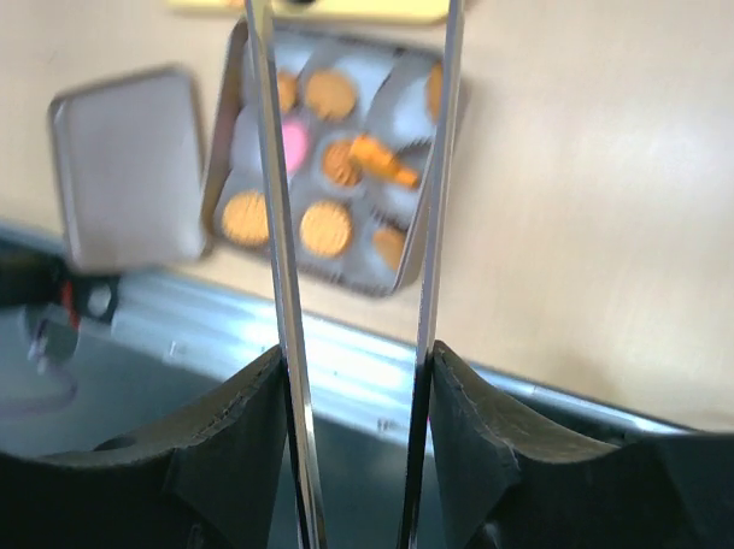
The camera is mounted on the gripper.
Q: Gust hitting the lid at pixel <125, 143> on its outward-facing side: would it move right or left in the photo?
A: Right
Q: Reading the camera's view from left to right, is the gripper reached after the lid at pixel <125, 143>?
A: Yes
